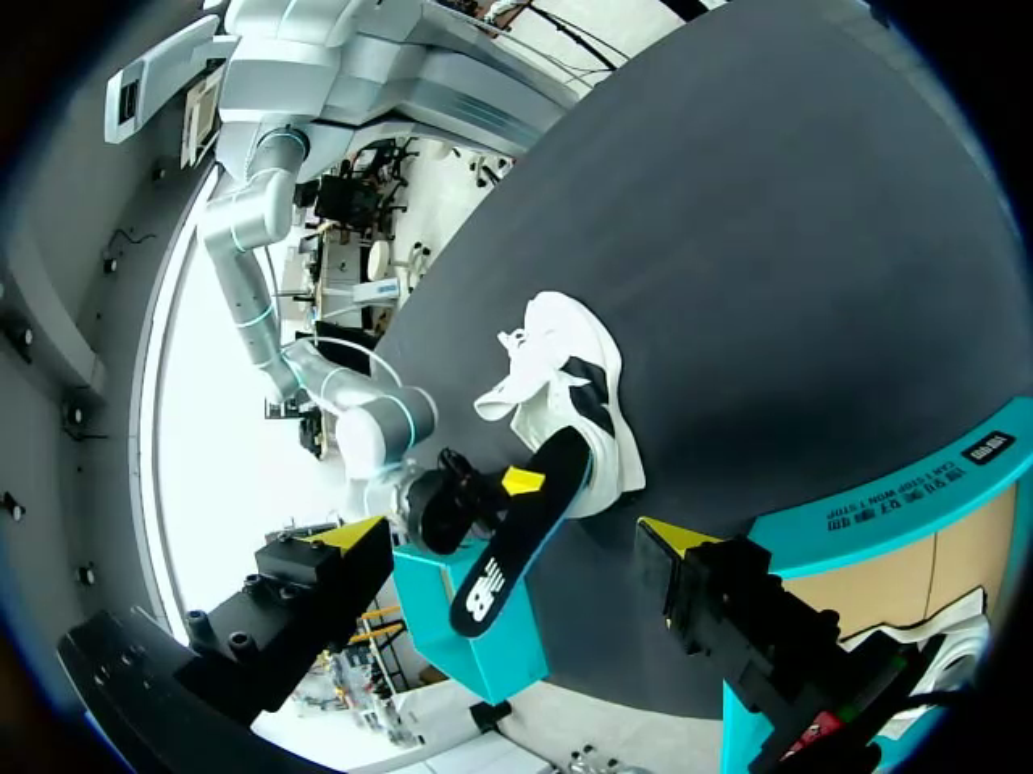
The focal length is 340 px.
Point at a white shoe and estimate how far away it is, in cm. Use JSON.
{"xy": [560, 386], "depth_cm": 36.6}
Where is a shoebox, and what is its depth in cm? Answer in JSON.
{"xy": [496, 665], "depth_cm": 44.8}
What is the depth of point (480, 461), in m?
0.645
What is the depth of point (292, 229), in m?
3.137
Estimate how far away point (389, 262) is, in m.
2.483
